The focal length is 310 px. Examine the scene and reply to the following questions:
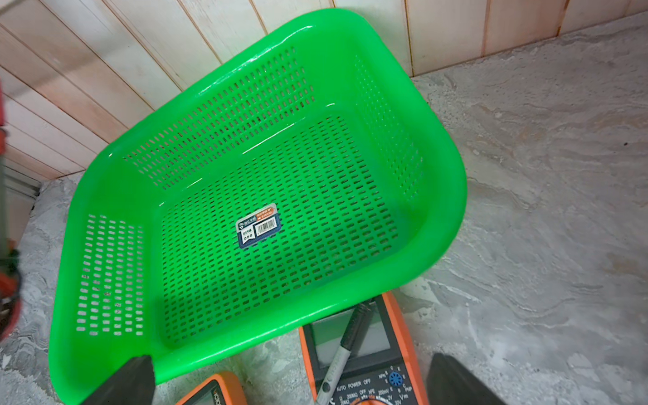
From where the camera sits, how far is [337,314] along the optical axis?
0.803ft

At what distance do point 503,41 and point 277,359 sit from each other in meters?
0.38

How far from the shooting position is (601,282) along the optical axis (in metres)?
0.24

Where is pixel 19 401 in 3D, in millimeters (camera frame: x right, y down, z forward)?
(-417, 254, 374)

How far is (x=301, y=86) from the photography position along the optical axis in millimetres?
350

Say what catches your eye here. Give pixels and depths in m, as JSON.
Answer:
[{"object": "barcode label", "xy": [259, 225], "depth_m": 0.344}]

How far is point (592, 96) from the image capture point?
0.29 m

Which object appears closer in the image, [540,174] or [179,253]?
[540,174]

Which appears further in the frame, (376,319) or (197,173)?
(197,173)

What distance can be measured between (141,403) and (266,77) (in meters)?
0.31

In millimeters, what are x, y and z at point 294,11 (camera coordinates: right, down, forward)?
(-33, -188, 318)

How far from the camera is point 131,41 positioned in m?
0.35

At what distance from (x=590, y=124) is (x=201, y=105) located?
0.37 m

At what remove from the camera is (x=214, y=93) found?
332 millimetres

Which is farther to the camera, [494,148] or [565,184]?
[494,148]

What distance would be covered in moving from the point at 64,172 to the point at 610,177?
0.80 m

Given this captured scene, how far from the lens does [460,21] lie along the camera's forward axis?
322mm

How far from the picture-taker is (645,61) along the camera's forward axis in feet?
0.95
